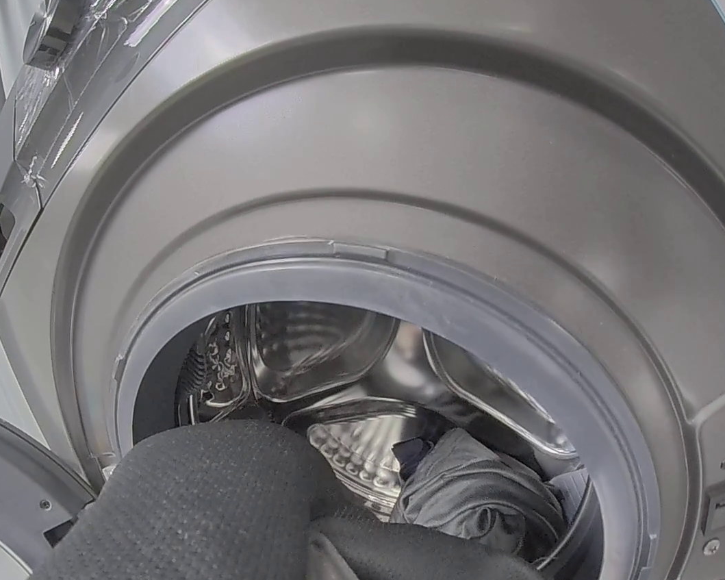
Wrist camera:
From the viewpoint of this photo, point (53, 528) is 165 millimeters away.
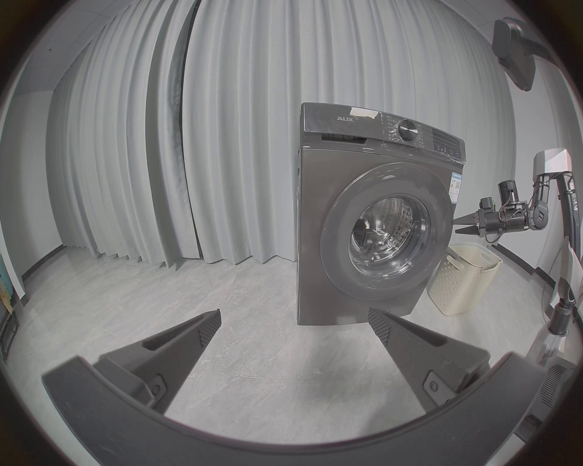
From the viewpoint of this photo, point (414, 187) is 400 millimeters away.
